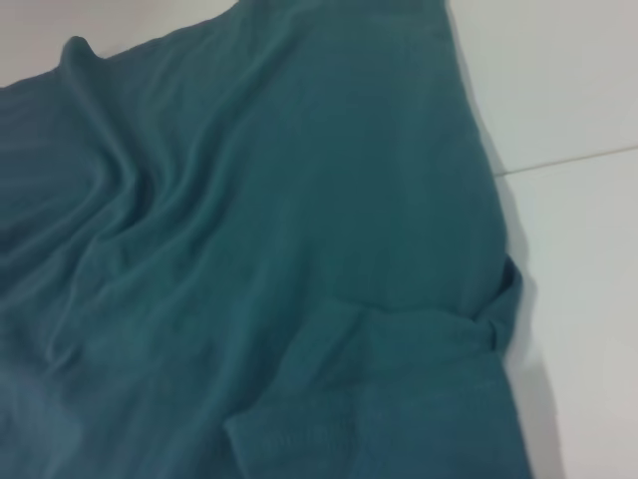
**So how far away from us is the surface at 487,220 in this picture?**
11.6 in

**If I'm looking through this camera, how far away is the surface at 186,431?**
10.4 in

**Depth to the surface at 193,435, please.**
10.3 in

